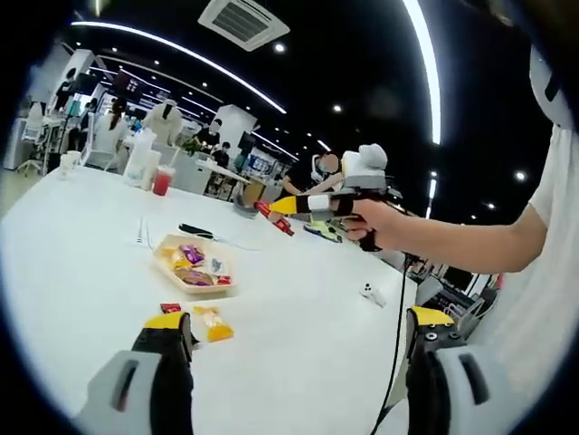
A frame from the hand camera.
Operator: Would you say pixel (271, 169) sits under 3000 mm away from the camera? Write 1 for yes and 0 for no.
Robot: 0
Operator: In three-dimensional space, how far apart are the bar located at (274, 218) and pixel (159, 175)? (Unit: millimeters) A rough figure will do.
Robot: 675
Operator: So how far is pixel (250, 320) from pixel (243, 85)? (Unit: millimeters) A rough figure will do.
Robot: 4127
